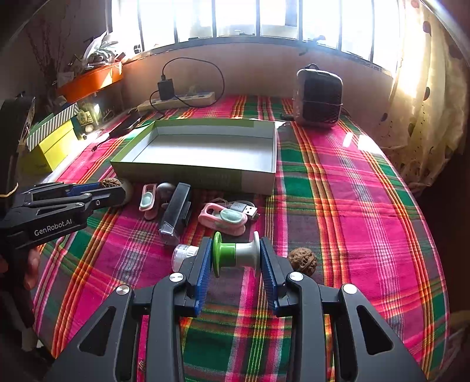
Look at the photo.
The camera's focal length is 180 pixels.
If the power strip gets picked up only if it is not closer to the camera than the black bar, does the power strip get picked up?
yes
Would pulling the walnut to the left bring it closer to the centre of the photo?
no
